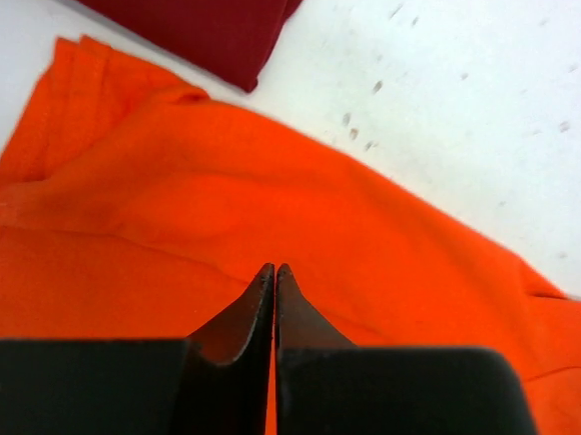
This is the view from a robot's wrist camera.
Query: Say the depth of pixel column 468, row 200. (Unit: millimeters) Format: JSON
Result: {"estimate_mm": 296}
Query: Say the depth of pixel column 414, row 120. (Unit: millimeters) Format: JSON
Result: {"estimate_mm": 284}
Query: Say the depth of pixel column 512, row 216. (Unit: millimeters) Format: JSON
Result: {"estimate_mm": 305}
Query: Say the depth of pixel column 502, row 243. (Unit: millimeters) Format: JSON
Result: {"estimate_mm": 305}
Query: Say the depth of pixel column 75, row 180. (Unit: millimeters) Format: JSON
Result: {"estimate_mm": 217}
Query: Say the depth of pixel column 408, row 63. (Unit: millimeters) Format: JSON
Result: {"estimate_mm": 281}
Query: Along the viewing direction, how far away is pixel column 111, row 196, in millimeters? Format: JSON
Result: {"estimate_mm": 231}
